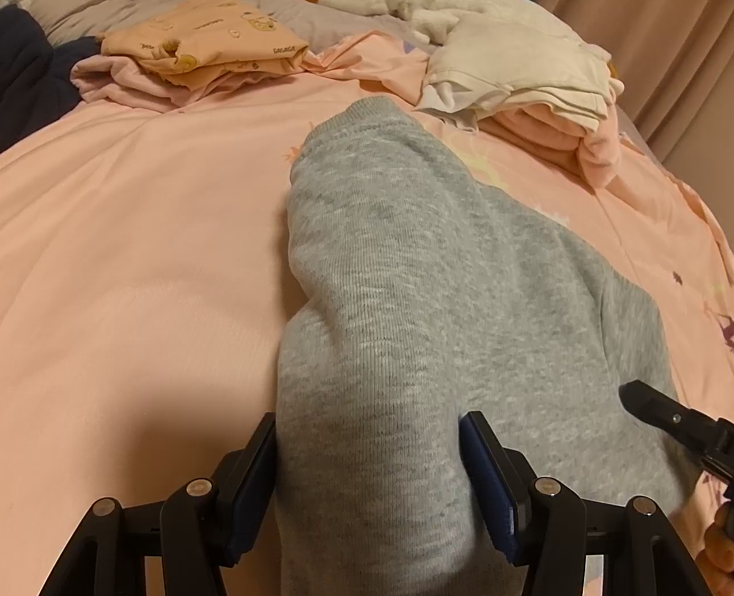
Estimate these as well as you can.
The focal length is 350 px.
Judging from the image, how far is the point at (334, 291) from the point at (225, 325), in millimeters? Roughly is fine. Spell it out.
=> sixty-five millimetres
Find the distance between the point at (334, 291) and the camera. (in millimeters) Roughly is fine. Spell it out.
=> one hundred eleven millimetres
Looking at this photo, what's the depth of the point at (365, 556), in millimeters? Roughly is fine. Spell it out.
=> seventy-two millimetres
which one is more distant the point at (225, 325) or the point at (599, 271)
=> the point at (599, 271)
